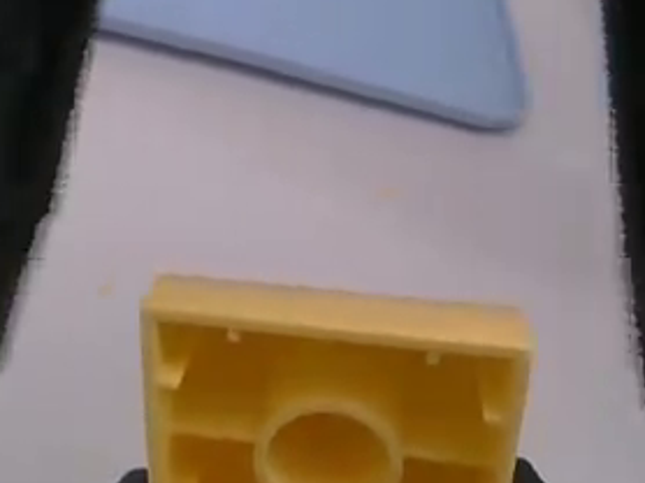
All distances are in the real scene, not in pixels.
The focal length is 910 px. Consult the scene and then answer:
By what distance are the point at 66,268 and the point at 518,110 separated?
11.70 inches

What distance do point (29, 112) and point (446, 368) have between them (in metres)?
0.05

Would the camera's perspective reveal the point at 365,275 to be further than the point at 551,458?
Yes

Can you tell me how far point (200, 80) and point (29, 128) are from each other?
15.99 inches

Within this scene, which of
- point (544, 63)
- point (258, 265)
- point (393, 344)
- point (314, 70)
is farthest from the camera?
point (544, 63)

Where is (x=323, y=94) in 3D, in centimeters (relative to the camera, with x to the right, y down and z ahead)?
(0.1, -8.4, 51.3)

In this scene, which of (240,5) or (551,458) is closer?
(551,458)

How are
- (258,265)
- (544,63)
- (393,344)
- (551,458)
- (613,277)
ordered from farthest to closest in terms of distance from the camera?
(544,63) > (613,277) > (258,265) > (551,458) > (393,344)

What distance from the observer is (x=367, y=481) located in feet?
0.25

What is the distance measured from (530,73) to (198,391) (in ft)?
1.83

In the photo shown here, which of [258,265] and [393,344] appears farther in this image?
[258,265]

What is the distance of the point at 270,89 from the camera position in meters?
0.50

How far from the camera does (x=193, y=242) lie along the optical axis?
1.301 ft

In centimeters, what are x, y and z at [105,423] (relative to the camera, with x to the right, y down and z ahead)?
(-7.6, 6.3, 31.9)

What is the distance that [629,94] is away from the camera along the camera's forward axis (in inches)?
3.84

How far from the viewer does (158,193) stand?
1.359 ft

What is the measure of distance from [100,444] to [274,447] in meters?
0.25

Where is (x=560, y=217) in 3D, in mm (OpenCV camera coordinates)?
(127, -13, 485)

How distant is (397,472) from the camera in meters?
0.07

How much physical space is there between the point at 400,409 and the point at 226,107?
16.36 inches

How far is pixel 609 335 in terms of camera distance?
0.42m

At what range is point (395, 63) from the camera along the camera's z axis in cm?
54.7

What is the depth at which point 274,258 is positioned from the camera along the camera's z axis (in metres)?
0.40
